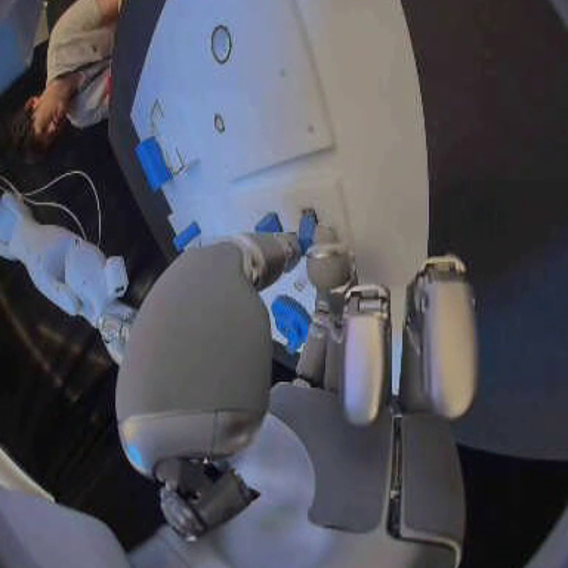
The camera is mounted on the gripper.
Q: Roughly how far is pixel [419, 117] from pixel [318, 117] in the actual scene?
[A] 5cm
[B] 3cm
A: A
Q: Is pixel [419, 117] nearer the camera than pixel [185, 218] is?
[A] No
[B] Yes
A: B
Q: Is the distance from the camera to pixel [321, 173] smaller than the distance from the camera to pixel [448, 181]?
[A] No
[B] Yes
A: A
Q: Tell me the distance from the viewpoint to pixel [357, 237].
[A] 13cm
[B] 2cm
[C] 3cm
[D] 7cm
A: A
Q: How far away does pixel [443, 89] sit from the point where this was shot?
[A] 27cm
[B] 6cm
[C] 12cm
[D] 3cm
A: B
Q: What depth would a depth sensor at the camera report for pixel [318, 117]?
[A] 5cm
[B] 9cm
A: B
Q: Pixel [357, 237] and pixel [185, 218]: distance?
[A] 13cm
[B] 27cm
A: B
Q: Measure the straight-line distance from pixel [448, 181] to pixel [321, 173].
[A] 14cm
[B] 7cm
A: B
